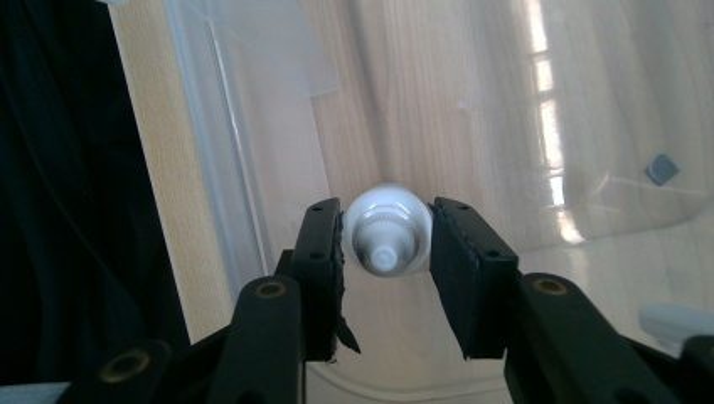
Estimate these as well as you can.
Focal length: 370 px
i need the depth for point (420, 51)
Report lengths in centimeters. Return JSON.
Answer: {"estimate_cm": 16.5}
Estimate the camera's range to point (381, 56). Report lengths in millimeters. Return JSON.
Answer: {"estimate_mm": 167}
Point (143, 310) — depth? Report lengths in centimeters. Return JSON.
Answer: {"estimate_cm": 23.7}
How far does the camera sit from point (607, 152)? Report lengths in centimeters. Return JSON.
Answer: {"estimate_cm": 16.2}
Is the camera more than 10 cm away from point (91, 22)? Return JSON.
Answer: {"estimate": true}
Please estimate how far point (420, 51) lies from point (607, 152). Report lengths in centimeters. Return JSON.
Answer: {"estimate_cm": 9.5}
